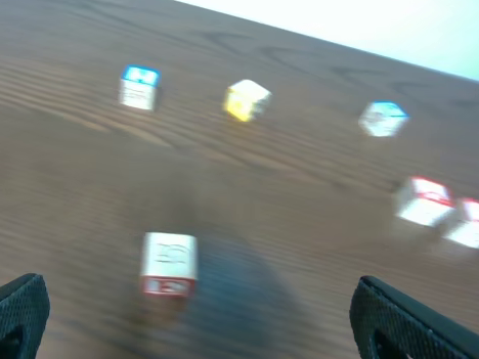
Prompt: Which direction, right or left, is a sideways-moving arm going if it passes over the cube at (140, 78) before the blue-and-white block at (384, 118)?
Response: right

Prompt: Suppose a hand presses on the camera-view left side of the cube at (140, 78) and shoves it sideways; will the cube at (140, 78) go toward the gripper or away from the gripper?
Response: toward the gripper

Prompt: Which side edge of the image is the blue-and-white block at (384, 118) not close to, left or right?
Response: left

